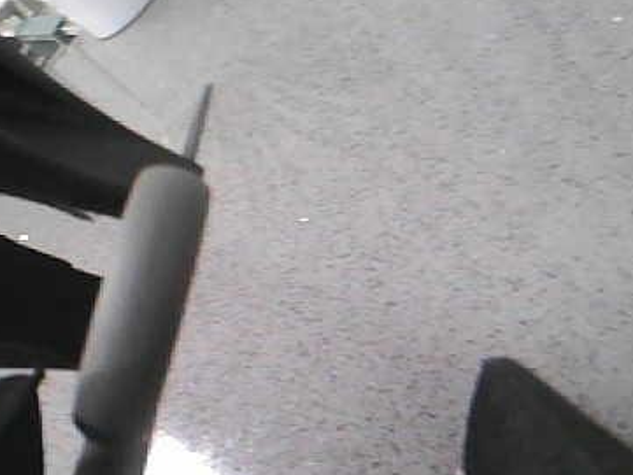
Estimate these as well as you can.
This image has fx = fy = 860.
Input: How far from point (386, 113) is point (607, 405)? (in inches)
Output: around 11.0 inches
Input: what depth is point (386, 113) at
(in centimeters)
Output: around 58.5 centimeters
